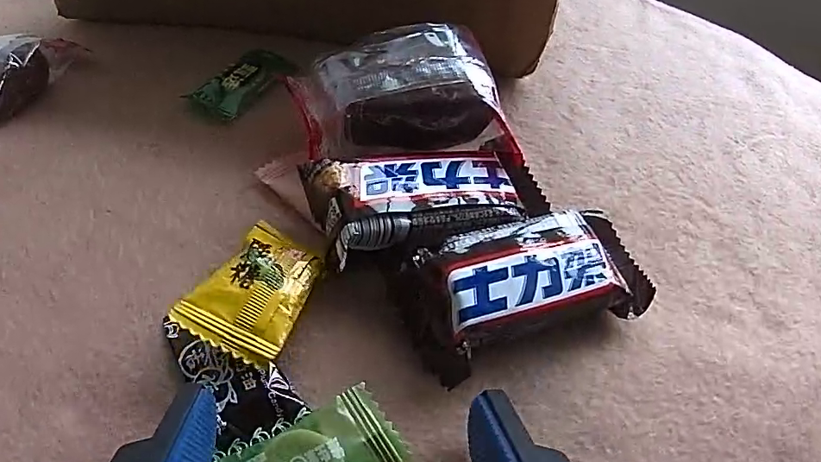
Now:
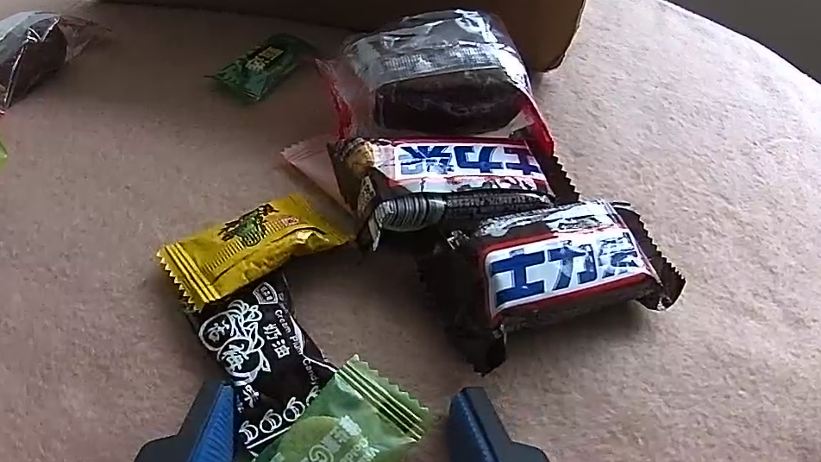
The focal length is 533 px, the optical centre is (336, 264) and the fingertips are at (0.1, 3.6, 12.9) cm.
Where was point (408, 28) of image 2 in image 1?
[377, 43]
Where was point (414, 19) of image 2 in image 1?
[383, 34]
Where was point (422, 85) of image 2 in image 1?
[389, 103]
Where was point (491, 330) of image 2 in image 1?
[455, 347]
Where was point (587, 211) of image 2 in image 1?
[555, 223]
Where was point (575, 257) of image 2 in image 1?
[540, 272]
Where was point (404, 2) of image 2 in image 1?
[377, 14]
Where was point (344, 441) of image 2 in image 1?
[325, 460]
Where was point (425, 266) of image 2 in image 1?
[394, 284]
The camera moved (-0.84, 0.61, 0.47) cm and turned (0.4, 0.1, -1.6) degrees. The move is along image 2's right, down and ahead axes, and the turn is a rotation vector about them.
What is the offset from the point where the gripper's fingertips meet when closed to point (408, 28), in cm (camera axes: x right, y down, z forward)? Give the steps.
Same point in image 1: (377, 43)
Lens distortion: too large to triangulate
Estimated depth ≈ 16.0 cm
Right of the camera ≈ 2.3 cm
Down from the camera ≈ -7.7 cm
Offset = (right, down, depth) - fingertips = (2.3, -7.7, 16.0) - (0.1, 3.6, 12.9) = (2.2, -11.3, 3.1) cm
Is that point where the fingertips would close? no
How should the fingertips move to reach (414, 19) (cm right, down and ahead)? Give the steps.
Same point in image 1: (383, 34)
Lens distortion: too large to triangulate
Estimated depth ≈ 16.1 cm
Right of the camera ≈ 2.6 cm
Down from the camera ≈ -8.0 cm
Offset = (right, down, depth) - fingertips = (2.6, -8.0, 16.1) - (0.1, 3.6, 12.9) = (2.5, -11.6, 3.2) cm
Is that point where the fingertips would close? no
